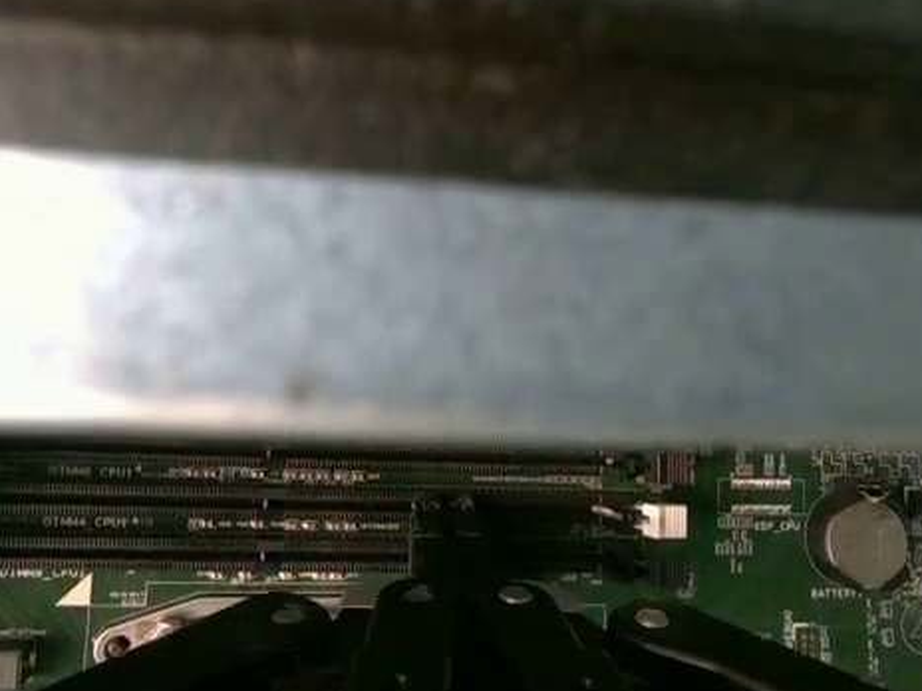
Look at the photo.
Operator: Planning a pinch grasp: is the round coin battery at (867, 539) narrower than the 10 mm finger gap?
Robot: no
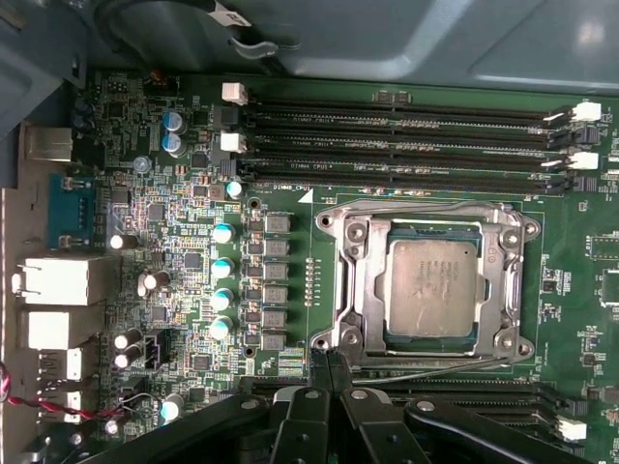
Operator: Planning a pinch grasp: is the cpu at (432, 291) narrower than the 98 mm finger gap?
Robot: yes
